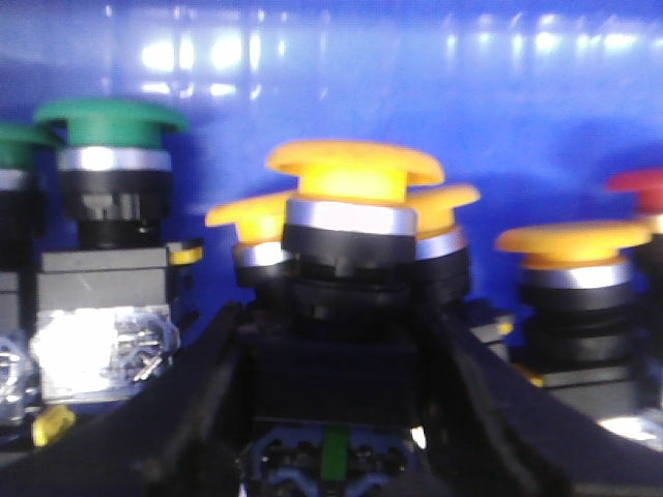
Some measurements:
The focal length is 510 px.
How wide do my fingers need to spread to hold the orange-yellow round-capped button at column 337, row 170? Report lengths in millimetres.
It's about 13 mm across.
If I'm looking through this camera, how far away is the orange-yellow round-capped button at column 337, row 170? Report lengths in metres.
It's roughly 0.107 m from the lens.
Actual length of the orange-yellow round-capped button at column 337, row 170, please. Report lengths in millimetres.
Around 40 mm, longest side.
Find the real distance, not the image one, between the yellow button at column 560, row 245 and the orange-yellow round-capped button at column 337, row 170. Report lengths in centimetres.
About 6.7 cm apart.
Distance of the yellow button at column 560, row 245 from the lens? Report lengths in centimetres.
I'd say 13.4 cm.
